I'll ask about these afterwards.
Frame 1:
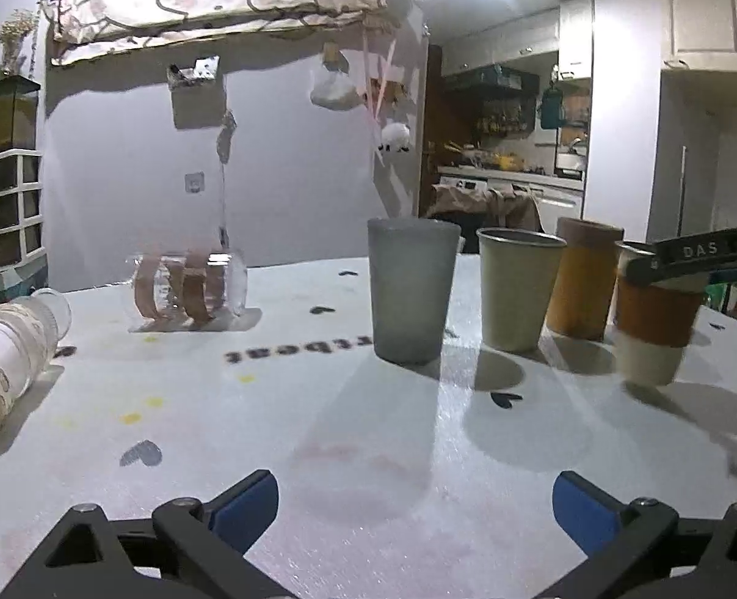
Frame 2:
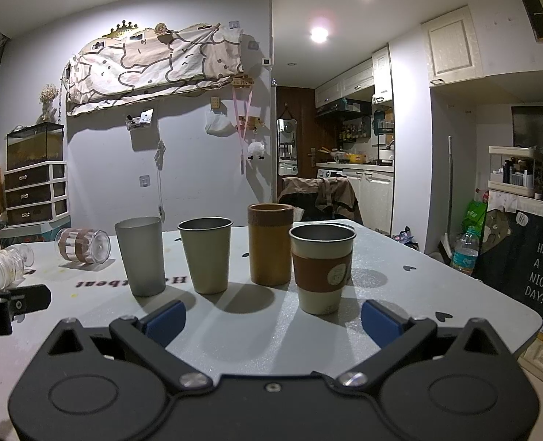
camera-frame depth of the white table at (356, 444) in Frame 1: 259 mm
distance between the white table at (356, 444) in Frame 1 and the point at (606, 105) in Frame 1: 2123 mm
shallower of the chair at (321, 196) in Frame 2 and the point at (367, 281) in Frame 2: the point at (367, 281) in Frame 2
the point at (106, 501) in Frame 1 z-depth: 198 mm
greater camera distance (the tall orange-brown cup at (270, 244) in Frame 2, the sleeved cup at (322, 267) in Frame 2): the tall orange-brown cup
